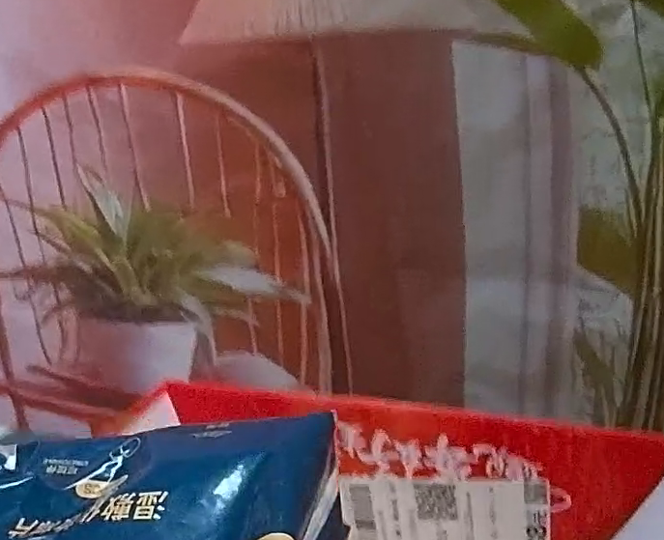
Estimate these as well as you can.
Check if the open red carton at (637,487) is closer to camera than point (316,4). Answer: Yes
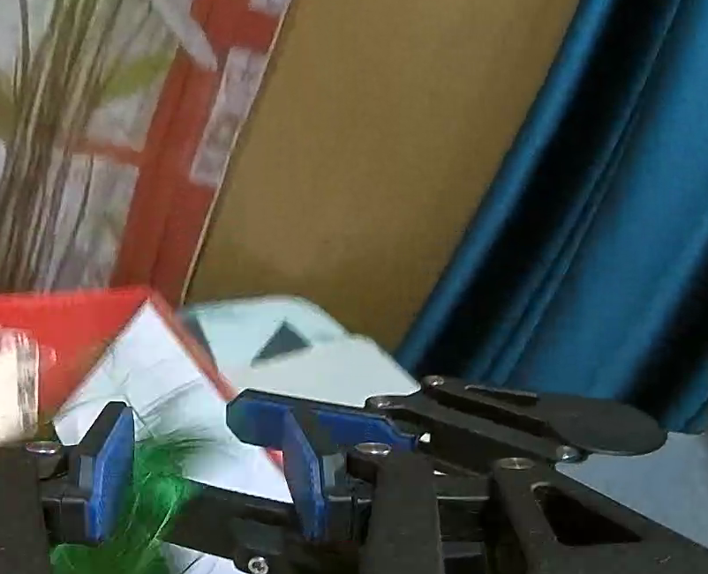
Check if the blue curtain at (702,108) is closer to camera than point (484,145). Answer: Yes
